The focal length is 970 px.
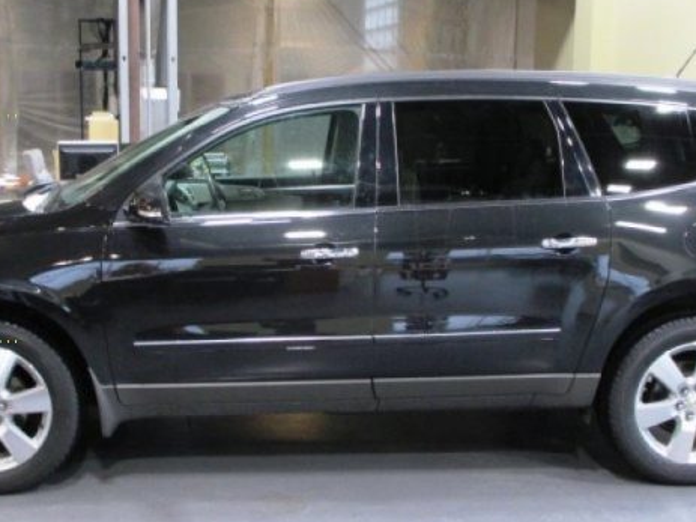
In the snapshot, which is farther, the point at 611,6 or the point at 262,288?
the point at 611,6

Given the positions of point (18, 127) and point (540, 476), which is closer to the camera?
point (540, 476)

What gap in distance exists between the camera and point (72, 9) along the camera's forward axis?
1222cm

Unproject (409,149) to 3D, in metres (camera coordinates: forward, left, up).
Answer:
(3.80, -0.24, 0.43)

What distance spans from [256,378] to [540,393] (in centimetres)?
113

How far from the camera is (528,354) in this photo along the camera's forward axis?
379 centimetres

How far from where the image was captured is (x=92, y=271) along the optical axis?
3.56 m

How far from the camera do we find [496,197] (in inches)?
149

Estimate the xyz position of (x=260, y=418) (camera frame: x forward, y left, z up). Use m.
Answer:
(4.54, 0.41, -0.74)

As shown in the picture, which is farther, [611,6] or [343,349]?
[611,6]

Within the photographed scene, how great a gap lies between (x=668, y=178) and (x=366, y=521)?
1.78m

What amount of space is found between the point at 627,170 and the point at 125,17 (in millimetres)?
5497

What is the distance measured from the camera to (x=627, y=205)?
3.79 meters

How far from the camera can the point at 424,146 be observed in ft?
12.5

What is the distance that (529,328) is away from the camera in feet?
12.4

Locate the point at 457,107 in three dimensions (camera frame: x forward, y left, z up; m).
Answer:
(3.85, -0.43, 0.61)

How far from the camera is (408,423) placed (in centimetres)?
456

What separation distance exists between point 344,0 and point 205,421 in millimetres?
8974

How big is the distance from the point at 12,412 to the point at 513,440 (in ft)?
7.16

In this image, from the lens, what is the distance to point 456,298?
3720 mm

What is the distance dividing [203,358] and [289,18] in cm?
939
